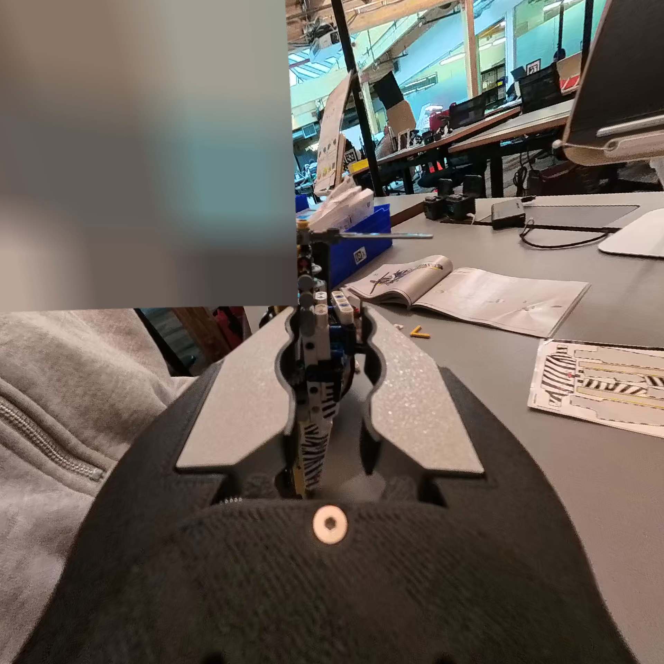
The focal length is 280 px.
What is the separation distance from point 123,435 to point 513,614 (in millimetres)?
288

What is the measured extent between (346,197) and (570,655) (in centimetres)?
70.4

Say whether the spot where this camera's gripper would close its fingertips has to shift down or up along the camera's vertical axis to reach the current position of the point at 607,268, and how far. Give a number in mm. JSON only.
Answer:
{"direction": "up", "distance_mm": 70}

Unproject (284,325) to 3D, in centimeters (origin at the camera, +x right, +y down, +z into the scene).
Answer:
(-1.9, -0.3, 11.2)

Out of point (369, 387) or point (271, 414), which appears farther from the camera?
point (369, 387)

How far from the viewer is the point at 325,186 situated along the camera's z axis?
1.33 metres

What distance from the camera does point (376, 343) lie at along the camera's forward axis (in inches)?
4.08

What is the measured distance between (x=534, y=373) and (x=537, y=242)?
13.26 inches

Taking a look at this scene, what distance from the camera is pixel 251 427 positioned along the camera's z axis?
0.235 feet

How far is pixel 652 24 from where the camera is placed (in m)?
0.30

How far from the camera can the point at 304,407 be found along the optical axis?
0.577 feet

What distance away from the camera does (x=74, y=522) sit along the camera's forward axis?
0.569 feet

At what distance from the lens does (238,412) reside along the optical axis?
0.249ft

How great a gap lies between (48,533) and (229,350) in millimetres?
2000

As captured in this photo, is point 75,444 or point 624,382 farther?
point 624,382

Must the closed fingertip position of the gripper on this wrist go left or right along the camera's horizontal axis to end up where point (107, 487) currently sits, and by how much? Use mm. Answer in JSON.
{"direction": "left", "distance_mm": 48}

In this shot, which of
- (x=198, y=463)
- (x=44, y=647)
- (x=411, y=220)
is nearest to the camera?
(x=44, y=647)

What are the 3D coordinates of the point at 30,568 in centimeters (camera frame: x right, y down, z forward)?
(-15.6, 12.3, 14.4)

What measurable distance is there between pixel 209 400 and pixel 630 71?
1.789 ft

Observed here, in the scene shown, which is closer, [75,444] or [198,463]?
[198,463]

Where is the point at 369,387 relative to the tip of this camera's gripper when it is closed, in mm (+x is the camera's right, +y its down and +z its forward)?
(46, 82, 188)

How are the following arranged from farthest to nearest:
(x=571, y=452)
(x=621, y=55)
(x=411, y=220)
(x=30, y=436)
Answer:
(x=411, y=220) > (x=621, y=55) > (x=571, y=452) > (x=30, y=436)

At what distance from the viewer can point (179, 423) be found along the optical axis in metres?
0.07

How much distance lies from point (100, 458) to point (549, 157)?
16.421ft

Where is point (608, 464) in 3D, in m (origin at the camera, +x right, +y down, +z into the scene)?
(0.195, 0.094, 0.196)

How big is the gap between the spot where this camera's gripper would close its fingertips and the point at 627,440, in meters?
0.24

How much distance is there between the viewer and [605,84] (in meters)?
0.34
